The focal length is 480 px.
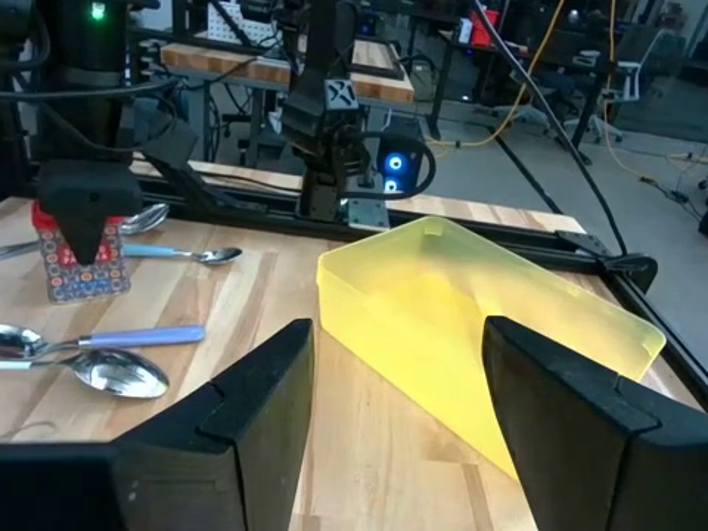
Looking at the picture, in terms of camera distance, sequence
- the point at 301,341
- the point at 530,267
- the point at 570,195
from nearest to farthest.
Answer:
the point at 301,341, the point at 530,267, the point at 570,195

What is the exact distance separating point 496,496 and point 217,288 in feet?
0.998

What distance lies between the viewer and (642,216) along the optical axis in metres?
3.331

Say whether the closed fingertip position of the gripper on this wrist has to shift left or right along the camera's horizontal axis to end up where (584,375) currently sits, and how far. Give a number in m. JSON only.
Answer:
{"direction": "right", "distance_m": 0.023}

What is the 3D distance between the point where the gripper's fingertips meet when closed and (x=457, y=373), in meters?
0.240

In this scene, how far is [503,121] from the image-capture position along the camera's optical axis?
4.637 meters

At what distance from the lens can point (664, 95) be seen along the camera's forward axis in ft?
15.379

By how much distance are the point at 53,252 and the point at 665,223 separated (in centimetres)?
378.3

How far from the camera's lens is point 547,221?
73.2 cm

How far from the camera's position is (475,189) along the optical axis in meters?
3.256

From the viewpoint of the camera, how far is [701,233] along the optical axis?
3.193 meters

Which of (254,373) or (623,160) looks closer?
(254,373)

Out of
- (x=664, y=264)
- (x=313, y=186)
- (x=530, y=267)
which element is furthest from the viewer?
(x=664, y=264)

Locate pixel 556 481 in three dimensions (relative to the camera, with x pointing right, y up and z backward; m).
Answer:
(0.032, -0.034, -0.075)

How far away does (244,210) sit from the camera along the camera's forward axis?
1.875 ft

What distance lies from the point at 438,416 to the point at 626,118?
214.88 inches

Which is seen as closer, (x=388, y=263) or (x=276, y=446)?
(x=276, y=446)

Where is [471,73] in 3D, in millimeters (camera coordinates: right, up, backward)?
(1139, 1869, -4626)

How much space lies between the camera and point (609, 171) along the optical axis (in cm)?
413.6

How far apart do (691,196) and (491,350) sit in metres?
4.508

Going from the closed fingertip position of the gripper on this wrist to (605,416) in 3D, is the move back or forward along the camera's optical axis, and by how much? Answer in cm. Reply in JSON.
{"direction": "back", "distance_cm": 4.6}

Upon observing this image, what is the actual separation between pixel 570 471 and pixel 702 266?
336.4cm

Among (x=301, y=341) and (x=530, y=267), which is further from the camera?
(x=530, y=267)

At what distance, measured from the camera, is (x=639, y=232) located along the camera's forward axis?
3.057 metres

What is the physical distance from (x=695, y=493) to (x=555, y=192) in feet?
12.222

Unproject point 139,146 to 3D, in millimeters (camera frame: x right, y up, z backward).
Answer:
(-165, 91, -371)

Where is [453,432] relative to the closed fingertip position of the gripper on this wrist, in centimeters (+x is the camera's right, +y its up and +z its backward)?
(6.2, -10.8, -25.1)
